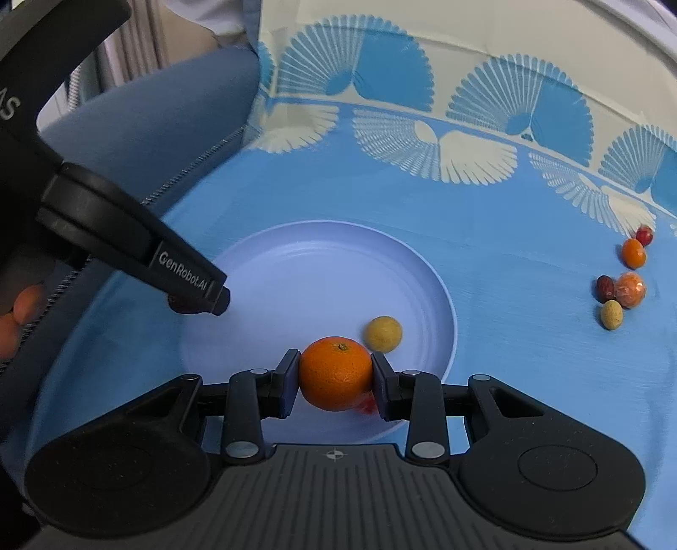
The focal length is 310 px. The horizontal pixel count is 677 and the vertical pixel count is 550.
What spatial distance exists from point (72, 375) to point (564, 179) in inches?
26.27

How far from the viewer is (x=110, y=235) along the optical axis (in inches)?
2.66

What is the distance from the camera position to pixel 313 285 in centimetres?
26.0

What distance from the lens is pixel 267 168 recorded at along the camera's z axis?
409 mm

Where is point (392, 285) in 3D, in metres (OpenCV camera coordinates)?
(0.045, 0.002, 0.255)

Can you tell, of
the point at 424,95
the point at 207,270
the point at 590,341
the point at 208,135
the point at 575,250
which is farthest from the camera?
the point at 424,95

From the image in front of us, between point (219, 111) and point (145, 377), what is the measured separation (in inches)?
14.38

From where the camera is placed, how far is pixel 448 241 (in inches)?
12.05

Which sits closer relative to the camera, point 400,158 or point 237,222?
point 237,222

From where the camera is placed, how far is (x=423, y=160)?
41.1 centimetres

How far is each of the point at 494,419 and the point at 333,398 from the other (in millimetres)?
71

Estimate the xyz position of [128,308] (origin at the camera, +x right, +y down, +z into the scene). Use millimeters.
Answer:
(-190, 23, 243)

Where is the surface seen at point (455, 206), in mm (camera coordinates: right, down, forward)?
(140, -90, 345)

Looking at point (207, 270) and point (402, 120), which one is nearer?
point (207, 270)

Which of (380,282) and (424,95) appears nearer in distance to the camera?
(380,282)

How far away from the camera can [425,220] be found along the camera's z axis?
0.329 m

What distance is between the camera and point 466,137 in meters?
0.441

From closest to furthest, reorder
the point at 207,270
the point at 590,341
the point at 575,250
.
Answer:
the point at 207,270, the point at 590,341, the point at 575,250

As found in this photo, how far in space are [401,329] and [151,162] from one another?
315 millimetres

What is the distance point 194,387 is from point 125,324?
0.683 ft

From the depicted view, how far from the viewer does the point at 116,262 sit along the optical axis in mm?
73

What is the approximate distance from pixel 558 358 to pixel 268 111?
0.540m

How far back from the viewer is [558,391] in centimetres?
19.1
